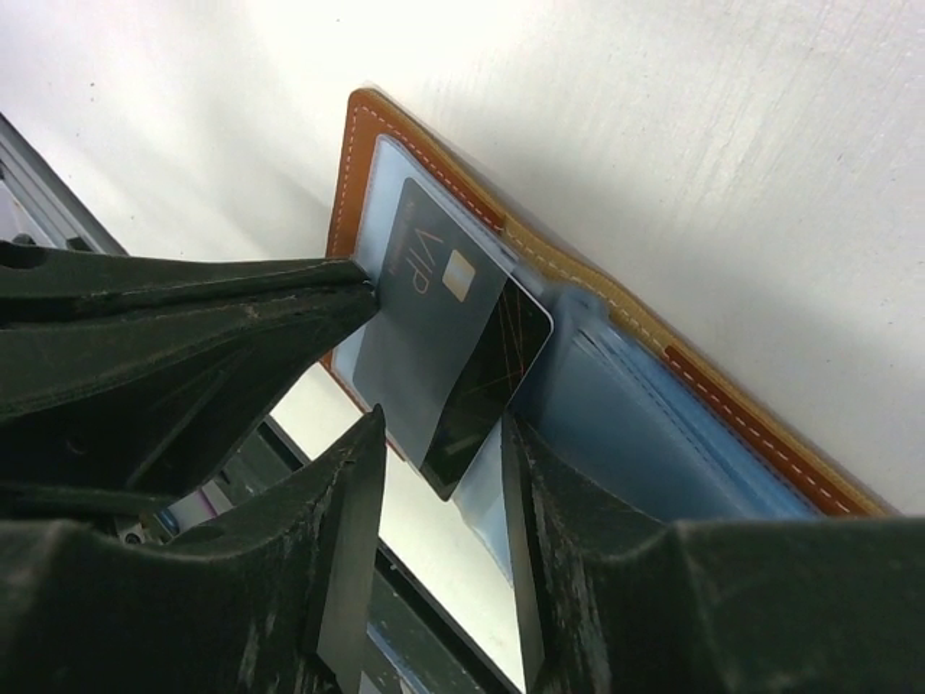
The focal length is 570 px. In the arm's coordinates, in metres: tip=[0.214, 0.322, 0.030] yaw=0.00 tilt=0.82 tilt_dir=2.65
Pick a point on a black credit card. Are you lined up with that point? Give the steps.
Black credit card: pixel (454, 339)
Spot straight below the gripper: (465, 411)
Offset right in the image: about -0.004 m
Offset up in the image: about 0.021 m
Image right, in the arm's axes = (cos(yaw), sin(yaw)) = (cos(0.00), sin(0.00)) = (1.000, 0.000)
Image up, in the arm's axes = (-sin(yaw), cos(yaw)) = (0.000, 1.000)
Move = offset right * image right + offset up * image up = -0.004 * (1.000, 0.000) + 0.021 * (0.000, 1.000) = (-0.004, 0.021) m
Goal = tip + move = (0.214, 0.322) + (-0.004, 0.021) = (0.210, 0.343) m
Distance to move = sqrt((-0.004)^2 + 0.021^2) = 0.021 m
Lined up (within 0.02 m)? 0.021 >= 0.02, so no
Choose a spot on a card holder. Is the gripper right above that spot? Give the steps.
Card holder: pixel (733, 447)
Spot straight below the gripper: (465, 411)
Offset right in the image: about 0.067 m
Offset up in the image: about 0.025 m, after correcting for the viewing angle (in raw pixels, the point is below the landing spot)
Image right, in the arm's axes = (cos(yaw), sin(yaw)) = (cos(0.00), sin(0.00)) = (1.000, 0.000)
Image up, in the arm's axes = (-sin(yaw), cos(yaw)) = (0.000, 1.000)
Move = offset right * image right + offset up * image up = 0.067 * (1.000, 0.000) + 0.025 * (0.000, 1.000) = (0.067, 0.025) m
Goal = tip + move = (0.214, 0.322) + (0.067, 0.025) = (0.281, 0.347) m
Distance to move = sqrt(0.067^2 + 0.025^2) = 0.072 m
Lined up (within 0.02 m)? 0.072 >= 0.02, so no
